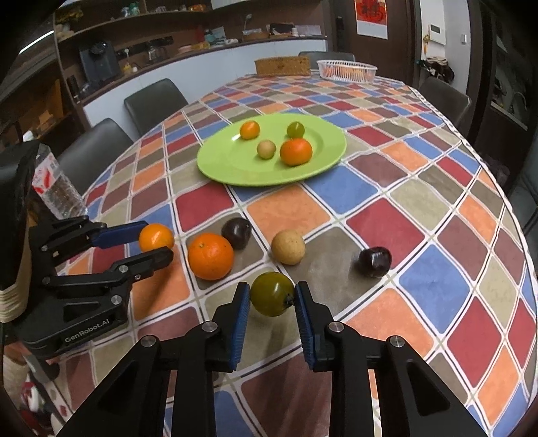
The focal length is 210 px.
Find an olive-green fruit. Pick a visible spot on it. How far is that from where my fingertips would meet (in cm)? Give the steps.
Where the fingertips would meet: at (274, 288), depth ≈ 12.9 cm
Olive-green fruit: at (271, 293), depth ≈ 11.3 cm
Ahead = object depth - fingertip depth = 11.3 - 12.9 = -1.6 cm
Right of the fingertips ≈ -0.1 cm
Down from the fingertips ≈ -0.2 cm
Total distance = sqrt(ahead^2 + right^2 + down^2) = sqrt((-1.6)^2 + (-0.1)^2 + (-0.2)^2) = 1.6 cm
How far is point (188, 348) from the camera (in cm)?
6.1
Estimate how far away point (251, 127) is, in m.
0.304
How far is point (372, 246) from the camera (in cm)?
17.4
